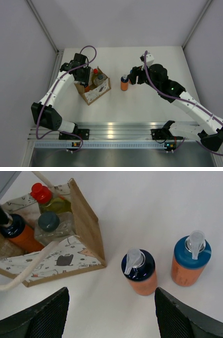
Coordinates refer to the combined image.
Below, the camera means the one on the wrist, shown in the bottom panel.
The dark cap at x=50, y=221 measures 4 cm across.
